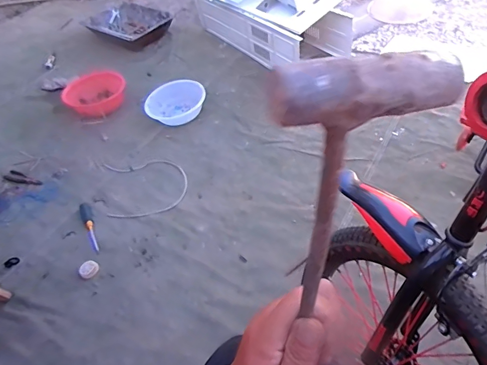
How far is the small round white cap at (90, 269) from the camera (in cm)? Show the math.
Edge pixels: (78, 269), (99, 269)
True size: about 6.7 cm
Size in the image = 99 - 78 = 21 px
Focal length: about 400 px
Distance from the camera = focal length * true size / size in the image = 400 * 6.7 / 21 = 127.6 cm
